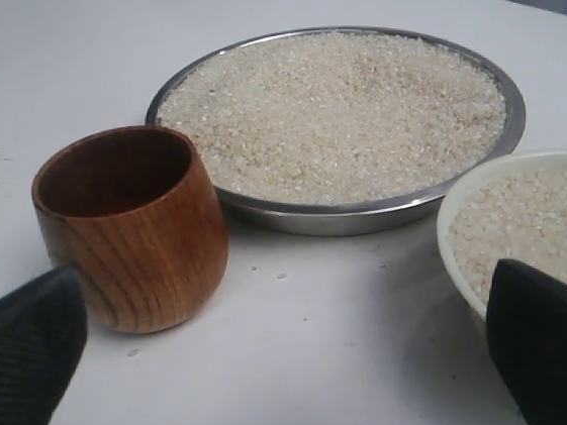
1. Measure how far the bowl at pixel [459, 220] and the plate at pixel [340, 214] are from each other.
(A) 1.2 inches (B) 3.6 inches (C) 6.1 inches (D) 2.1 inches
D
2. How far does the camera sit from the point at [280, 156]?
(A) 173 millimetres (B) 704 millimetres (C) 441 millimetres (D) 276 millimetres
D
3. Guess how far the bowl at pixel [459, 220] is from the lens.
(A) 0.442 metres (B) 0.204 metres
B
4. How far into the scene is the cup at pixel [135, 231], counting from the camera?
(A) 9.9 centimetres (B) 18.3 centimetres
B
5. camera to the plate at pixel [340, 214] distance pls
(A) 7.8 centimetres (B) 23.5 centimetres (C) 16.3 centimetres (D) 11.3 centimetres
B
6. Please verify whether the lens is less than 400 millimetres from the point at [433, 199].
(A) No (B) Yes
B
